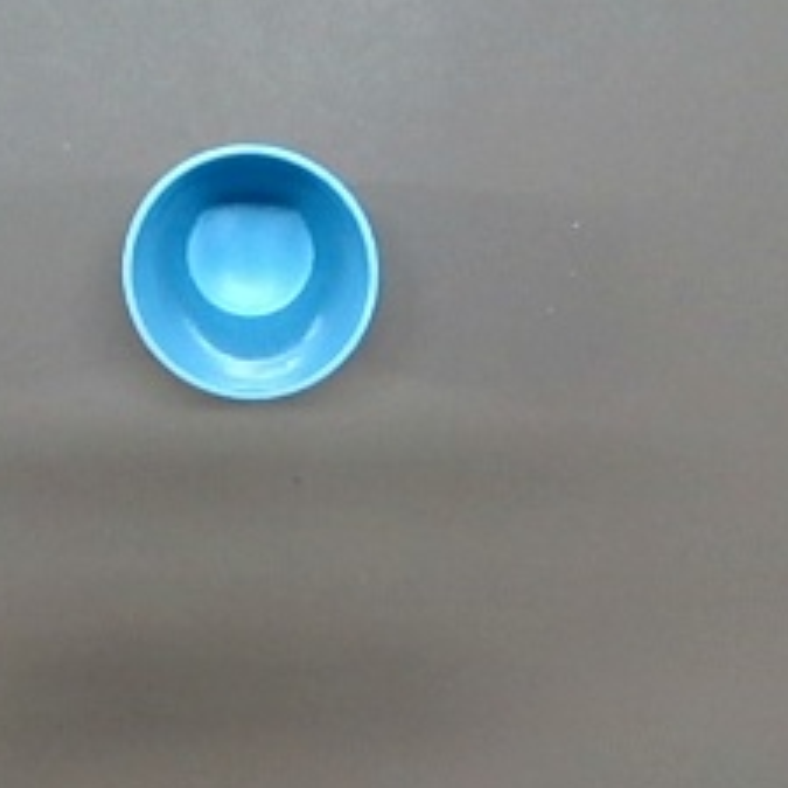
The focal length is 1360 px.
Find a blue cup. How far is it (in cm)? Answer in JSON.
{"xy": [253, 260], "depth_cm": 51.0}
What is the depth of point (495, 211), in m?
0.52
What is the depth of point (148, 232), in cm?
48.3
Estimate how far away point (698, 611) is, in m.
0.56
